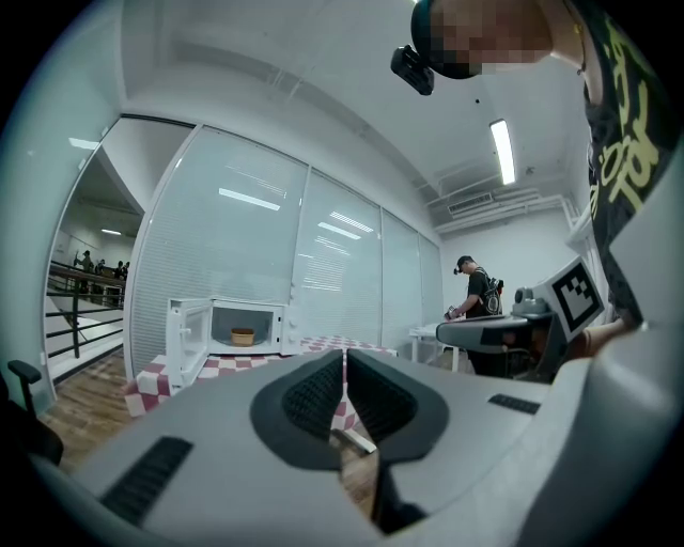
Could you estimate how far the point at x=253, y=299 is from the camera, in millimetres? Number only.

1015

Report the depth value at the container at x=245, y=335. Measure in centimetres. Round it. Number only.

67

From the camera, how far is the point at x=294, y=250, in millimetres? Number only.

1246

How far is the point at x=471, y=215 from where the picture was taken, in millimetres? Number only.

2813

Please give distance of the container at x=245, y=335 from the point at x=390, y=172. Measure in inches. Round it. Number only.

116

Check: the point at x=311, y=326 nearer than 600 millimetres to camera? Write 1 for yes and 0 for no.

0

